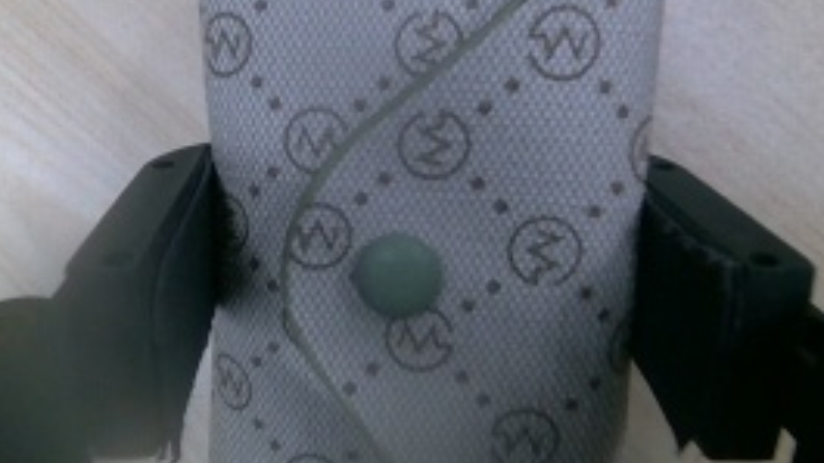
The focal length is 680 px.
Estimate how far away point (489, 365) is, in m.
0.07
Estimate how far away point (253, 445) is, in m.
0.08
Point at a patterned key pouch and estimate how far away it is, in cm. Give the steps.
Position in the image: (433, 63)
Opposite edges: (231, 203), (638, 203)
Size in the image = 638 − 231 = 407 px
Real size ≈ 4.5 cm
Depth = focal length × real size / size in the image = 680 × 4.5 / 407 = 7.5 cm
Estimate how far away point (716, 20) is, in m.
0.10
